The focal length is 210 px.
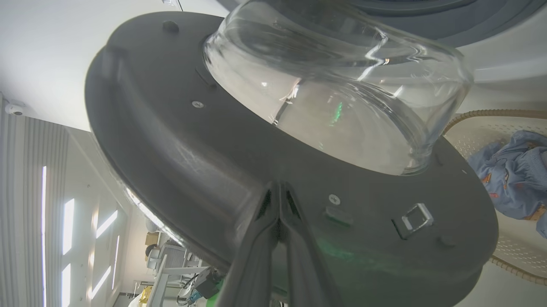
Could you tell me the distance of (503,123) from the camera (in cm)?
35.8

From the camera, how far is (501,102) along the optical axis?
374 millimetres

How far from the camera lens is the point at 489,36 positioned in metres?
0.252

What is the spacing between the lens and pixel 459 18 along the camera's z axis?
0.875 ft

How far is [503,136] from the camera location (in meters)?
0.365

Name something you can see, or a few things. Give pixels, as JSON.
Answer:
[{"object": "glass bowl", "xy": [341, 85]}]

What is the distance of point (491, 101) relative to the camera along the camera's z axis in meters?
0.386
